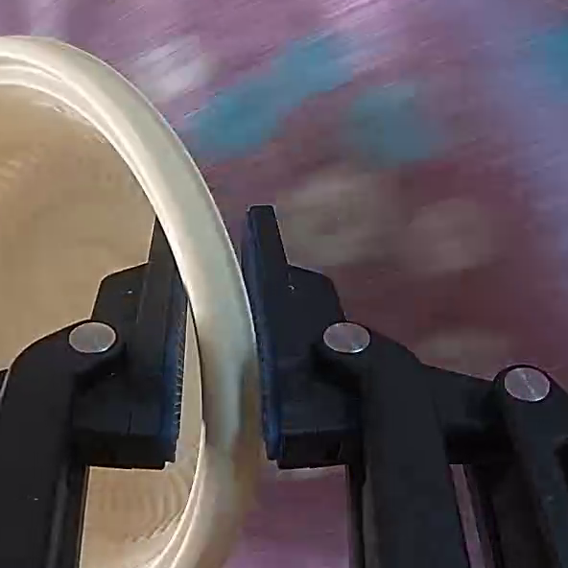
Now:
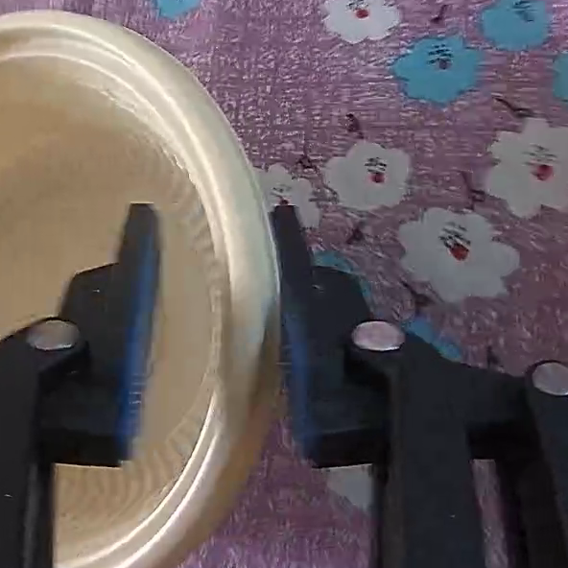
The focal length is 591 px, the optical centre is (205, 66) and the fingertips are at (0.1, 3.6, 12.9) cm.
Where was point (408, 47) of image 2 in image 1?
[215, 98]
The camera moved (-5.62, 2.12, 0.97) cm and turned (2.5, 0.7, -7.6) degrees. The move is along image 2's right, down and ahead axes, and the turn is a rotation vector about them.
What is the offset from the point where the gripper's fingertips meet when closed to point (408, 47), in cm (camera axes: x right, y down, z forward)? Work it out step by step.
Same point in image 1: (215, 98)
Lens distortion: small
Corrected for the turn = (215, 98) rotated by (-2.5, -0.7, 7.6) degrees = (202, 124)
Shift in x = 202 − 408 = -206 px
Pixels from centre = 202 − 205 = -3 px
Depth = (focal length × move right − pixels from centre × move ahead) / shift = (591 × (-5.62) − (-3) × 0.97) / (-206) = (-3321.42 − (-2.91)) / (-206) = -3318.51 / (-206) = 16.1 cm
Right of the camera ≈ 5.8 cm
Down from the camera ≈ -0.6 cm
From the fingertips = (right, down, depth) − fingertips = (5.8, -0.6, 16.1) − (0.1, 3.6, 12.9) = (5.7, -4.2, 3.2) cm
Between the fingers? no
